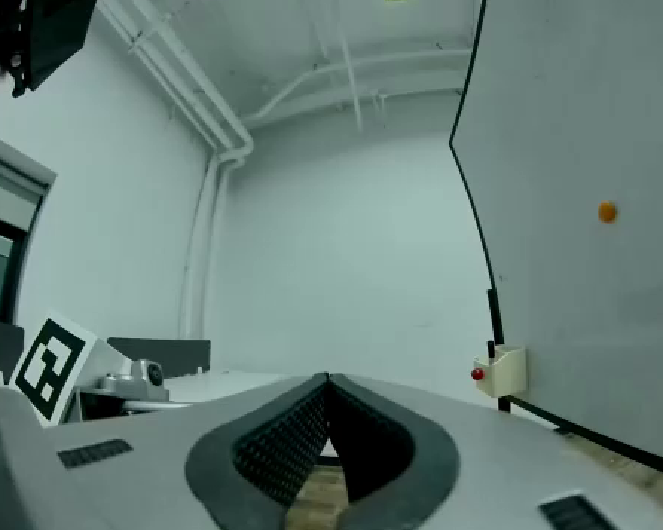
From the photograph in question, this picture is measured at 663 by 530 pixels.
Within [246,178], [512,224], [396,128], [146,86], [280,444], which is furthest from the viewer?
[246,178]

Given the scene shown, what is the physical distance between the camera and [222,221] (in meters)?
2.317

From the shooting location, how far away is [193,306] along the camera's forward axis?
1.796 m

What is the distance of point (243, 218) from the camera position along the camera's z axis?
234.8 centimetres

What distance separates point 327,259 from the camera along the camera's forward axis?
6.552 feet

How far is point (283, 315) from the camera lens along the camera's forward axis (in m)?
1.962

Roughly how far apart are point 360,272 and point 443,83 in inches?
88.96

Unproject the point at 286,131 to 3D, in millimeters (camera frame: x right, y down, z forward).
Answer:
(-574, -1716, 2583)

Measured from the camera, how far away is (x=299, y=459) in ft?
0.245

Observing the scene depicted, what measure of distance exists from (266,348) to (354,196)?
1.633 meters

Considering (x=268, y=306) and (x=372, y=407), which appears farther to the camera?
(x=268, y=306)

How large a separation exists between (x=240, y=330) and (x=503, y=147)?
7.370 feet

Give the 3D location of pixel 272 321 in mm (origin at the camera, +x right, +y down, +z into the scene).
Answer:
(-529, 514, 1968)

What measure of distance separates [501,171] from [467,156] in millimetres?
217

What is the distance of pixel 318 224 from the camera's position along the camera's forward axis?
6.912ft

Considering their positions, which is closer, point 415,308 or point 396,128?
point 415,308

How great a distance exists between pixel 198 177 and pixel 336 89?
175.4 centimetres

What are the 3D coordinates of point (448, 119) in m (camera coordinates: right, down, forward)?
(1.311, -1.610, 2.080)

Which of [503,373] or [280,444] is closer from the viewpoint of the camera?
[280,444]

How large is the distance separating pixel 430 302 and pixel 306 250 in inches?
45.68

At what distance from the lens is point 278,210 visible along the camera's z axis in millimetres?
2266

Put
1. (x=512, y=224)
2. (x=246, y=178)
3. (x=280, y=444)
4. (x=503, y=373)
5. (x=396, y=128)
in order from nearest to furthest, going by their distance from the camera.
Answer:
(x=280, y=444), (x=503, y=373), (x=512, y=224), (x=396, y=128), (x=246, y=178)

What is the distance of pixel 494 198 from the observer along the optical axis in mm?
603
